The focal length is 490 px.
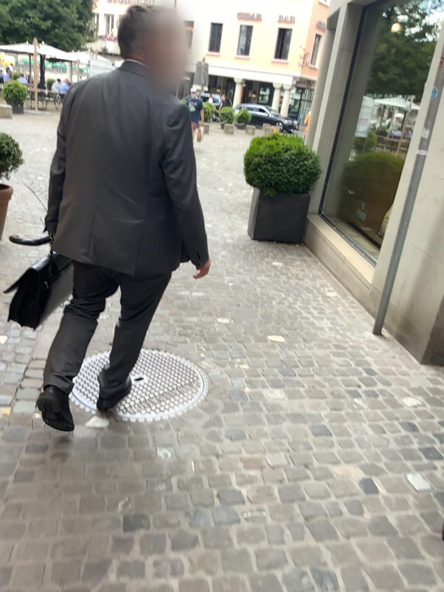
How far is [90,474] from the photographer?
6.01ft

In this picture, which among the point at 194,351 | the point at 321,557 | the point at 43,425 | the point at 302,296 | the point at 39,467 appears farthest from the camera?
the point at 302,296

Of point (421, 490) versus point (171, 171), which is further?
point (421, 490)

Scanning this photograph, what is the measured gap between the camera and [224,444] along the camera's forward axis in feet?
6.87

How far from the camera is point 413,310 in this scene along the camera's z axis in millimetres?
3207

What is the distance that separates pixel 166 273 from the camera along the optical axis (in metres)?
1.95

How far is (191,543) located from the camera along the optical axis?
1573mm

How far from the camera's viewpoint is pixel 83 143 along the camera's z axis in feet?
5.55

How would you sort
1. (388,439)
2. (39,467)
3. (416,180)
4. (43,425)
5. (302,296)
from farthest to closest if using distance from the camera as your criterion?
(302,296) → (416,180) → (388,439) → (43,425) → (39,467)

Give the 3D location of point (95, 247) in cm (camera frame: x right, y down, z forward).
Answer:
(-46, -15, 178)

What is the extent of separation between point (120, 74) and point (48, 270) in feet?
2.73

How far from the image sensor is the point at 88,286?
2.00m

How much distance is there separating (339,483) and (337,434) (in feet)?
1.08

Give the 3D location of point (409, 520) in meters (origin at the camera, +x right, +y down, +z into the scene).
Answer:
(0.68, 0.83, 1.77)

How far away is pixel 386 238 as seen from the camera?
3393mm

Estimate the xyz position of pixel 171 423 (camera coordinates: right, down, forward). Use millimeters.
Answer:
(-225, 601, 2201)

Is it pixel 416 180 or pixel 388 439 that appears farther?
pixel 416 180

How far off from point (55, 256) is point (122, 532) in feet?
3.48

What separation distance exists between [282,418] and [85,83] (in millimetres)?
1645

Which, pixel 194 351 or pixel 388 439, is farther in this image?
pixel 194 351

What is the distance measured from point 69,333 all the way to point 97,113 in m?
0.87

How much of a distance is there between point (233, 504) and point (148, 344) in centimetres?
136

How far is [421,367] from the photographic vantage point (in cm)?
295
